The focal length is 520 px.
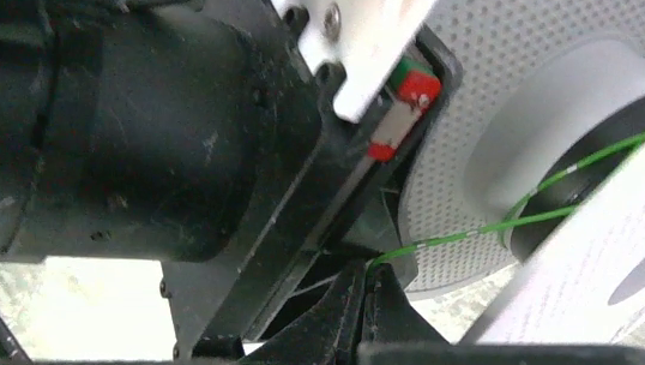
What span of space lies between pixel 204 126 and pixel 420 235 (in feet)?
0.34

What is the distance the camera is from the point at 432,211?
178mm

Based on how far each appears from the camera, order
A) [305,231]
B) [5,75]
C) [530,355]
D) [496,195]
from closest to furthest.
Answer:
[530,355], [5,75], [305,231], [496,195]

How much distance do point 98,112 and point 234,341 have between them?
0.06 metres

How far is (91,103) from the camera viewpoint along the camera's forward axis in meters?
0.09

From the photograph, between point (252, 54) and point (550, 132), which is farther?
point (550, 132)

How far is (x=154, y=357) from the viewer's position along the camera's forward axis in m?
0.41

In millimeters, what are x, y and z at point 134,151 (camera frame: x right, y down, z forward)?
(-32, -5, 96)

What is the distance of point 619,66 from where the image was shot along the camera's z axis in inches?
5.79

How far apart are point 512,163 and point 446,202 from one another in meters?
0.03

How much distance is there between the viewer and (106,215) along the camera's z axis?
9.9 centimetres

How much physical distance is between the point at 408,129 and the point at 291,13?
0.03 metres

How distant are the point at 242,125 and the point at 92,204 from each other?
3.0cm

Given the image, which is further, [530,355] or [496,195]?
[496,195]

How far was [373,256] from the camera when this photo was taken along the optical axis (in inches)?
6.55

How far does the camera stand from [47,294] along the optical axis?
0.46m

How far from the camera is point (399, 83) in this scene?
0.09m

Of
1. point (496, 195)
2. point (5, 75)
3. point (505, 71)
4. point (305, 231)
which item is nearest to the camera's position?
point (5, 75)

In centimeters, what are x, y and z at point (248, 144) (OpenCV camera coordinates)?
(-1.4, -0.7, 10.7)

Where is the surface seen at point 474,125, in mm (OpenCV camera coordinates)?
(47, -17, 156)

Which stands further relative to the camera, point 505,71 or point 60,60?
point 505,71

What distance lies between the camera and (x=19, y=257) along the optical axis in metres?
0.10
